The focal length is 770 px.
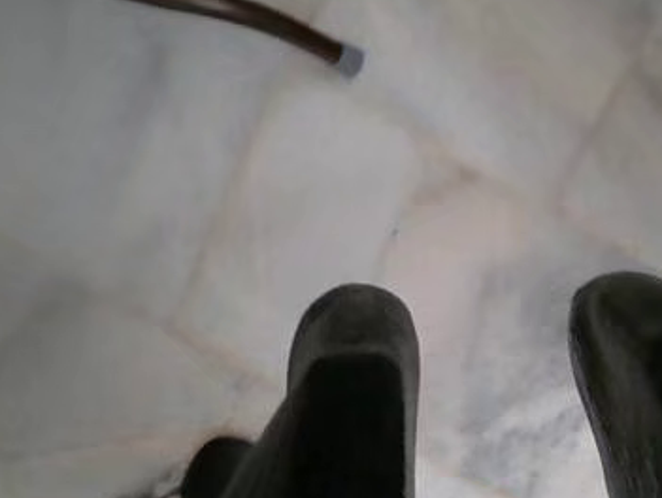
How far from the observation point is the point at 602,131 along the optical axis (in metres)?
0.697

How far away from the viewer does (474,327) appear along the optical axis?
0.658 metres

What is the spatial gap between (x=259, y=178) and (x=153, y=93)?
0.122 m

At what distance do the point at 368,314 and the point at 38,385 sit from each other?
611mm

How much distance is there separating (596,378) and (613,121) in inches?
26.33

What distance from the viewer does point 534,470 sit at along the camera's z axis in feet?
2.089

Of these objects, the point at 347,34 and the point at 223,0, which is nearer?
the point at 223,0

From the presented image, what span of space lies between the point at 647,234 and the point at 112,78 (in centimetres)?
50.3

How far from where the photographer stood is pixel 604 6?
2.417 ft

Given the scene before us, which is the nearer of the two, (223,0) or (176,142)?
(223,0)

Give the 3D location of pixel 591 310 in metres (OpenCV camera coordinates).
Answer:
(0.032, 0.007, 0.090)

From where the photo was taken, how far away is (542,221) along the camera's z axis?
2.218 feet

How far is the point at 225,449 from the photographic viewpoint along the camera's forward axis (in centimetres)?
62.6

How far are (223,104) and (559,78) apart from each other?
309 millimetres

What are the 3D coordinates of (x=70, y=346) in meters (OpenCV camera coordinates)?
(-0.213, 0.081, 0.648)

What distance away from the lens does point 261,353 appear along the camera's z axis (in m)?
0.651

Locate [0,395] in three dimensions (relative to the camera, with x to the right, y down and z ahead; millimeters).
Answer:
(-267, 120, 640)

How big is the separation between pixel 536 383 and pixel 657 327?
0.605 metres

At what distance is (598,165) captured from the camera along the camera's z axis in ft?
2.260

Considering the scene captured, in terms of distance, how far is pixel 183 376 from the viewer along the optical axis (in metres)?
0.643
